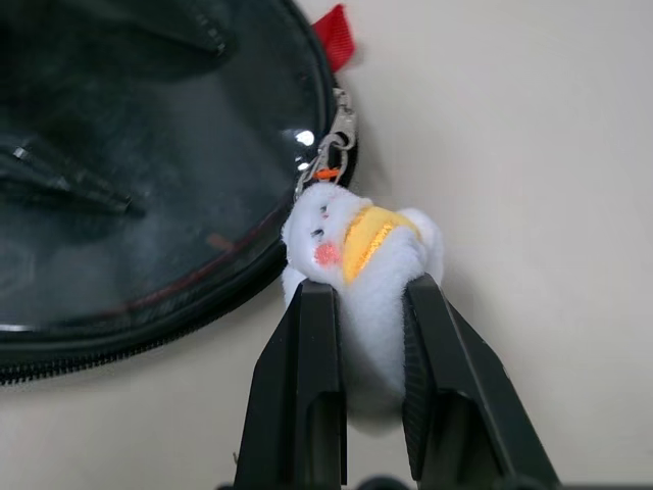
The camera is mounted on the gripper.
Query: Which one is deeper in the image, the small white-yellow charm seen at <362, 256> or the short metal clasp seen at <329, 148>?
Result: The short metal clasp is deeper.
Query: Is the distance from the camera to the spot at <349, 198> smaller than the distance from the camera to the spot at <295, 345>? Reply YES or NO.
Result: NO
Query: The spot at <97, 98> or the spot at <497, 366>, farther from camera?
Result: My answer is the spot at <97, 98>.
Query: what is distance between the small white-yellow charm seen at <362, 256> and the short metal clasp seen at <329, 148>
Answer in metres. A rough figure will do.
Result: approx 0.06 meters
